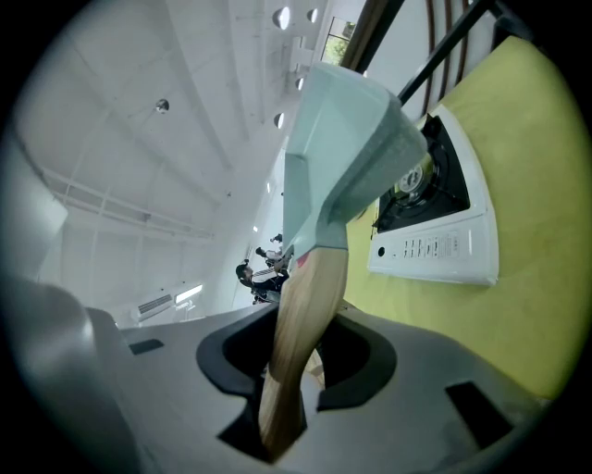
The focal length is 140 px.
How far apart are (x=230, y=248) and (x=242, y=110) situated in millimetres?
5098

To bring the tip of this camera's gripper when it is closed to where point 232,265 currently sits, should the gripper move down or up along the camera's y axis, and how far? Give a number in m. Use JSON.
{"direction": "down", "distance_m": 1.151}

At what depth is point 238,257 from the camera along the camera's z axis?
203.06 inches

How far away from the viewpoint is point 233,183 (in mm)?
4970

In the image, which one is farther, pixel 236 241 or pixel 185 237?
pixel 236 241

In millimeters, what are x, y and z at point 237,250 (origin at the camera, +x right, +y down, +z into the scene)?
(-2289, 626, 5144)

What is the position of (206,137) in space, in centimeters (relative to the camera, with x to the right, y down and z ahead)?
(-254.0, -274.3, 308.1)

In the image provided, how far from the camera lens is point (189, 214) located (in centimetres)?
341.8

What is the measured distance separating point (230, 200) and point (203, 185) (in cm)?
134.3

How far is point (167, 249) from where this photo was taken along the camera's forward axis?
2721 millimetres

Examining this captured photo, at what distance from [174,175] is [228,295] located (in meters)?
4.597

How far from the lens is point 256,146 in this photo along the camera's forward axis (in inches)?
200.84

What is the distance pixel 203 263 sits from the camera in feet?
15.094

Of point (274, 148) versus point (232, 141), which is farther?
point (274, 148)

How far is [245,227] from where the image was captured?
523.5cm

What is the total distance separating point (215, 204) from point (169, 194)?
2218mm

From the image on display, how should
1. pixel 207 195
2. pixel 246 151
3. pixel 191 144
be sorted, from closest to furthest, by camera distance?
pixel 191 144, pixel 207 195, pixel 246 151

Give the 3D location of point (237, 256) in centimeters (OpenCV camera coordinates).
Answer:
(-229.8, 88.1, 514.9)

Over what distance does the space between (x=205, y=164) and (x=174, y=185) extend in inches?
52.62

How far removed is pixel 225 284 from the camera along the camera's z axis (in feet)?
16.279

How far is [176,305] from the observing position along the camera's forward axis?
232.2cm

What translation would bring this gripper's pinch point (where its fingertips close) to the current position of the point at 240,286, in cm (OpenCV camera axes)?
(-226.6, 205.5, 510.7)

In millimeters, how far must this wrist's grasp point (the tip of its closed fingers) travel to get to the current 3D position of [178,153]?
3986

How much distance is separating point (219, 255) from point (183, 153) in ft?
11.886

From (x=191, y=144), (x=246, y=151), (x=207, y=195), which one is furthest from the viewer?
(x=246, y=151)

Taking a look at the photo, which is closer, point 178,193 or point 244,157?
point 178,193
